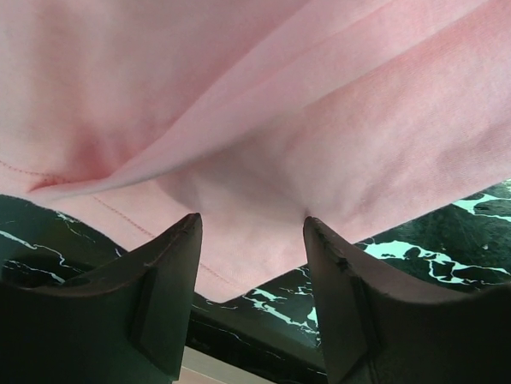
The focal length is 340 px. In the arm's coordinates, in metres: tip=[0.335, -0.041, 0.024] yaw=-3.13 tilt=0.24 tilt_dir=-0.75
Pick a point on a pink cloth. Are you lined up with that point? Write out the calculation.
Pink cloth: pixel (258, 101)
Going straight down, the gripper lands at: (255, 215)
Offset right in the image ≈ 0.003 m
Offset up in the image ≈ 0.061 m
Image right, in the arm's axes = (cos(yaw), sin(yaw)) = (cos(-3.13), sin(-3.13)) = (-1.000, -0.012)
Image up, in the arm's axes = (-sin(yaw), cos(yaw)) = (0.012, -1.000)
Move = offset right × image right + offset up × image up = 0.003 × (-1.000, -0.012) + 0.061 × (0.012, -1.000) = (-0.002, -0.061) m
Target = tip + move = (0.335, -0.041) + (-0.002, -0.061) = (0.333, -0.102) m
Distance to move = √((-0.002)² + (-0.061)²) = 0.061 m
Lined up (within 0.02 m)? 0.061 ≥ 0.02, so no
